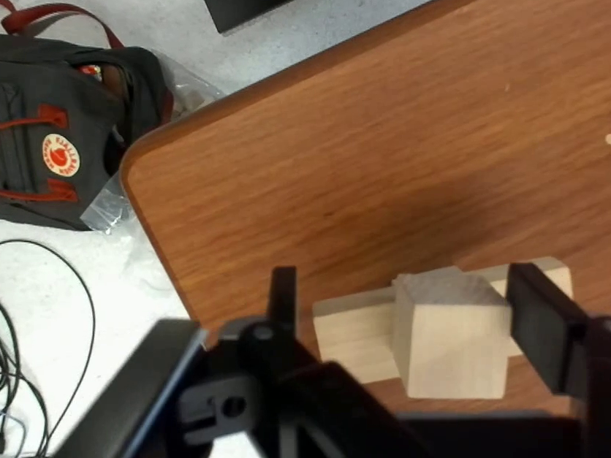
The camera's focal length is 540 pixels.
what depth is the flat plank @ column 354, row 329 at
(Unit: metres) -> 0.182 metres.
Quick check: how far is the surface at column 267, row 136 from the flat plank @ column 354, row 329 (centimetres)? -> 8.5 centimetres.
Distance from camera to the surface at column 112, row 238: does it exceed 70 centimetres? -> Yes.
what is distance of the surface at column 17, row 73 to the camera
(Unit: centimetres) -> 78.0 centimetres.
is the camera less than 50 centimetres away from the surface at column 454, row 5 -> Yes.
